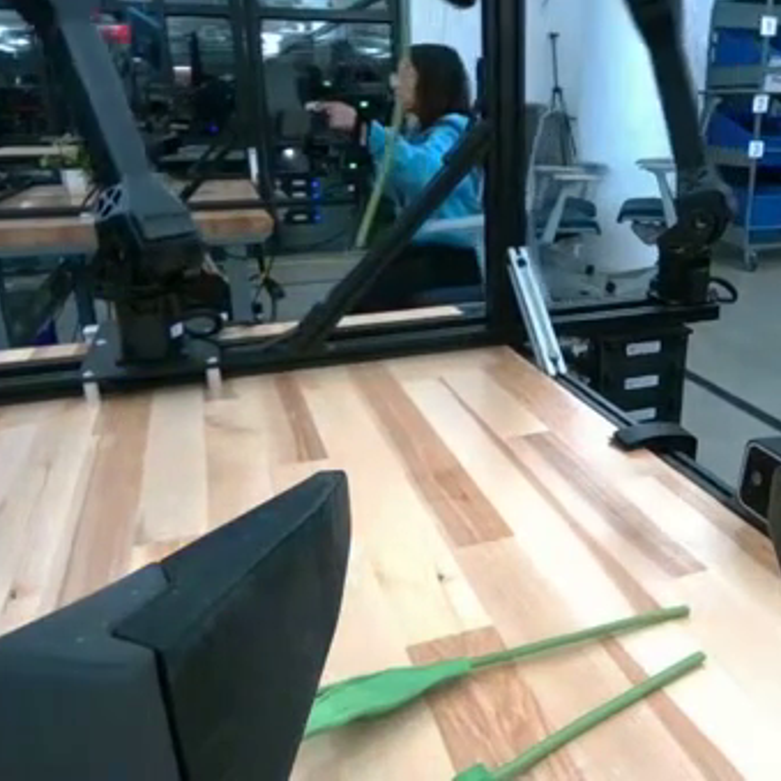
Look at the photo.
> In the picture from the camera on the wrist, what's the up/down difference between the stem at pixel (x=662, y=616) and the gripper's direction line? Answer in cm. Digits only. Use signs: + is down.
20.3
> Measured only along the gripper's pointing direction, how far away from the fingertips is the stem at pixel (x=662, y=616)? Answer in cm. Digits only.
23.5
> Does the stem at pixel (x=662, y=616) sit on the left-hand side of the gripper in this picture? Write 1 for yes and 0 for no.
0
